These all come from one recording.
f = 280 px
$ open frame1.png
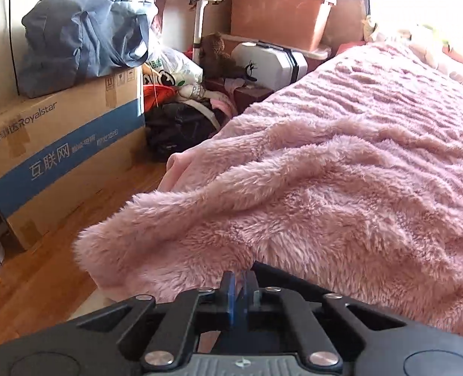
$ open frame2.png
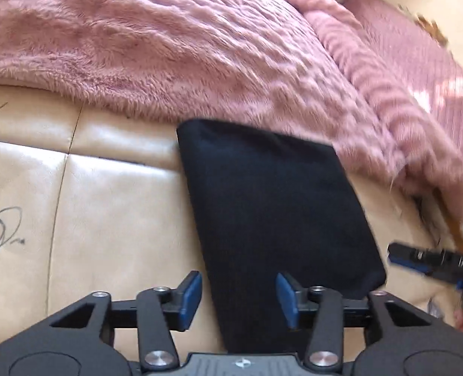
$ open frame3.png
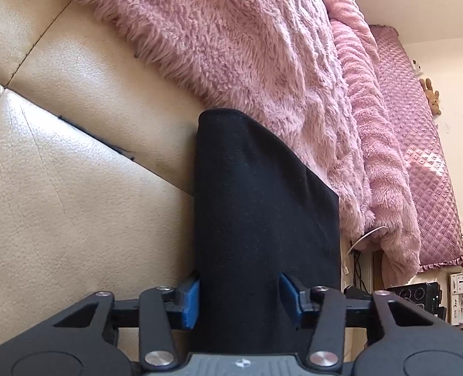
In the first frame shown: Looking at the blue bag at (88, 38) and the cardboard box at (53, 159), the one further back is the cardboard box.
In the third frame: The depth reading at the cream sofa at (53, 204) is 3.6 inches.
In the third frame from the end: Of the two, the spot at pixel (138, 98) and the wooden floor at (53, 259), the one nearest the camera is the wooden floor at (53, 259).
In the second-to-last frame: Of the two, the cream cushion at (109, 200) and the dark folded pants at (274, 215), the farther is the dark folded pants.
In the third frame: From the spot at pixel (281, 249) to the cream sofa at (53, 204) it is 5.2 inches.
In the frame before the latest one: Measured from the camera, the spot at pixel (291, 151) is 13.2 inches away.
